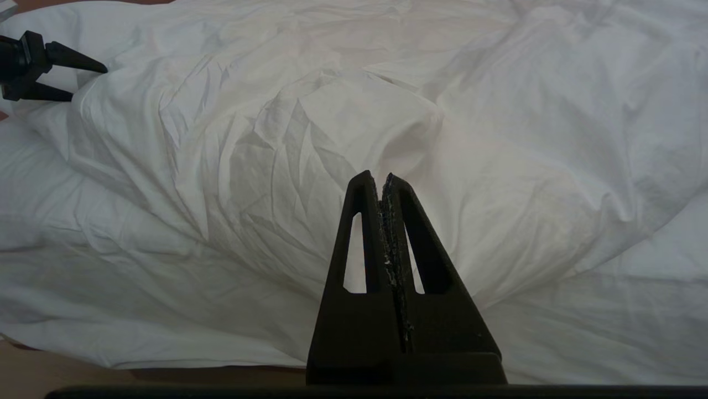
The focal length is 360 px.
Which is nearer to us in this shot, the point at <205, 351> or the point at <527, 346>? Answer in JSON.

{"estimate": "point at <527, 346>"}

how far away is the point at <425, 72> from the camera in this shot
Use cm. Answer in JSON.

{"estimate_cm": 57.8}

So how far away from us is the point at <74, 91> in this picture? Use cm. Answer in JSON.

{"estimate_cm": 49.4}

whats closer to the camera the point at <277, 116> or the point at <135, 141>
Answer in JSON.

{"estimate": "point at <277, 116>"}

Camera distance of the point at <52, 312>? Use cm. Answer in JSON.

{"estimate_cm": 55.4}

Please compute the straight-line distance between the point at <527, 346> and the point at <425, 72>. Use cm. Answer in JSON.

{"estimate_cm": 42.3}

